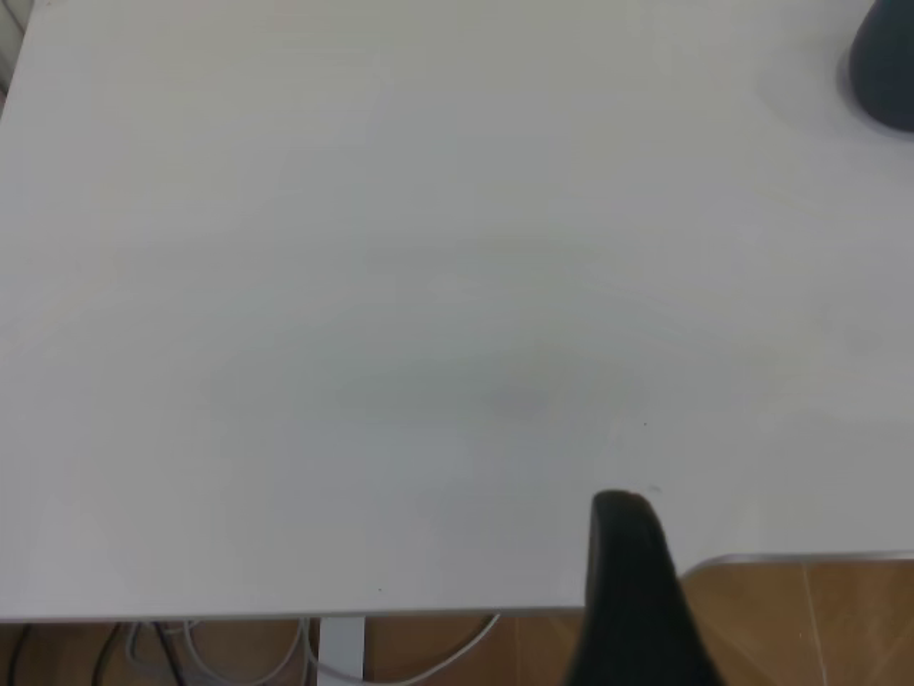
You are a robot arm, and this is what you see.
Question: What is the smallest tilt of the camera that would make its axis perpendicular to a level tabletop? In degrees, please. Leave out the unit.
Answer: 27

